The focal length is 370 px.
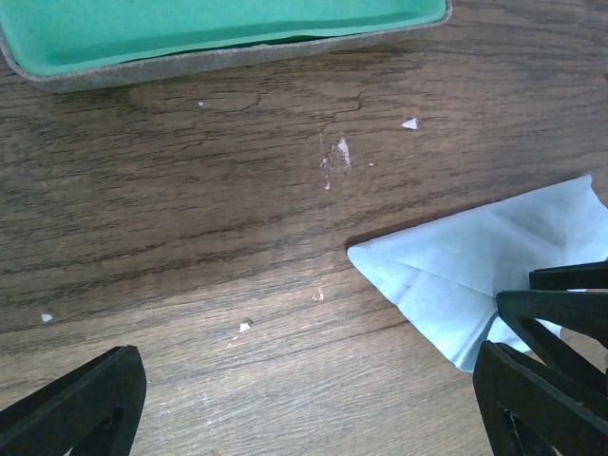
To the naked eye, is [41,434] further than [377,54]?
No

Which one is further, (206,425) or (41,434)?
(206,425)

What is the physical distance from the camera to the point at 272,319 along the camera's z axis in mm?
154

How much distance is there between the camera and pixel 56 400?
0.213 feet

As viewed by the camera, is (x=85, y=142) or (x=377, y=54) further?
(x=377, y=54)

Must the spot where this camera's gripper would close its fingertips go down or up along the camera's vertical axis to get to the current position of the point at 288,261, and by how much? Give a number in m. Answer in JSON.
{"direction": "up", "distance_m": 0.022}

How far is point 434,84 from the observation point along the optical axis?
175 millimetres

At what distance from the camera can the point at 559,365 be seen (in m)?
0.16

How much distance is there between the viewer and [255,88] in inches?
5.75

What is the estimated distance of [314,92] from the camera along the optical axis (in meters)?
0.15

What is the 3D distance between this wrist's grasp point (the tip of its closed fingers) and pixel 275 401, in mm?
74

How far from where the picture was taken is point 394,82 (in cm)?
16.8

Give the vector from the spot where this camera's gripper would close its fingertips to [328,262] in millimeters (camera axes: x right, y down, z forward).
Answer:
(8, -21, 66)

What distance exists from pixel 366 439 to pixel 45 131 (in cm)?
18.2

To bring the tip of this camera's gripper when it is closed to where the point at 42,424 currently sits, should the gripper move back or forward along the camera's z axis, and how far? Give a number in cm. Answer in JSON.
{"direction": "back", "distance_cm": 3.4}

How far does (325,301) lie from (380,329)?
0.105 ft

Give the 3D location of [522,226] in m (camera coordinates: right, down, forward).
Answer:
(0.117, -0.003, 0.200)

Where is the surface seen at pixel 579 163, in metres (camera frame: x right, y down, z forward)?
(0.157, -0.039, 0.213)

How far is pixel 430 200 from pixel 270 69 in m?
0.09

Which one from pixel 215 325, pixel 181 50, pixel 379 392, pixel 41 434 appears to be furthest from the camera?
pixel 379 392

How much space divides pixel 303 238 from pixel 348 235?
0.02 meters

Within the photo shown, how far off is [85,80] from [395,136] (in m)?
0.12

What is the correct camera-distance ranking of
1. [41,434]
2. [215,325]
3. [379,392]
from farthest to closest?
[379,392] → [215,325] → [41,434]

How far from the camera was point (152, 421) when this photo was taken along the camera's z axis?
140 millimetres

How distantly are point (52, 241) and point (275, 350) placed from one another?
0.09 metres

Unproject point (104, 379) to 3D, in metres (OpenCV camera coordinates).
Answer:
(-0.043, 0.031, 0.078)

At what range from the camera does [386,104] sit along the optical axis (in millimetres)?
167
